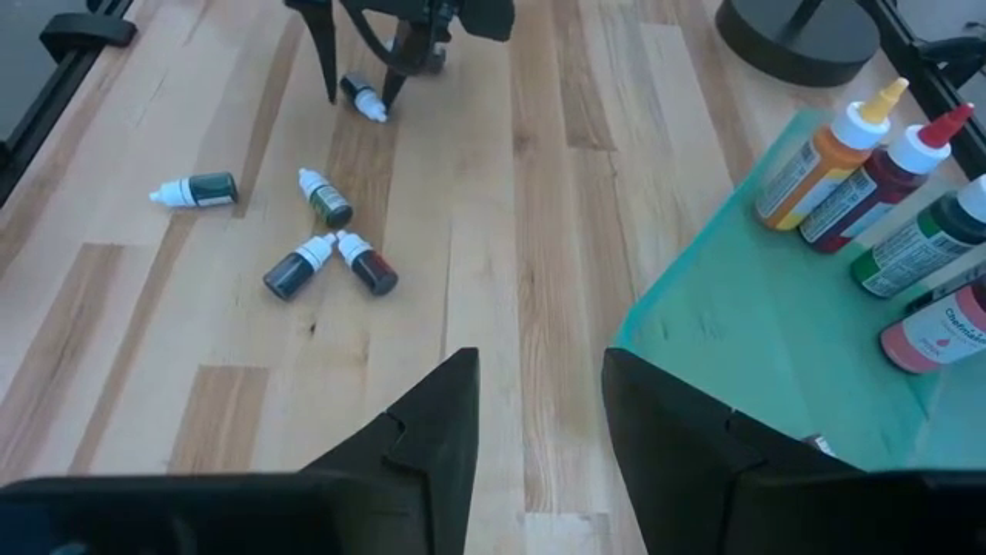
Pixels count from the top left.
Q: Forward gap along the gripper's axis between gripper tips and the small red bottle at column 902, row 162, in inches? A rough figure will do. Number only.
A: 8
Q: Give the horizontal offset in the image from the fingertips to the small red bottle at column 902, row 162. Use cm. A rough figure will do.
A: 23 right
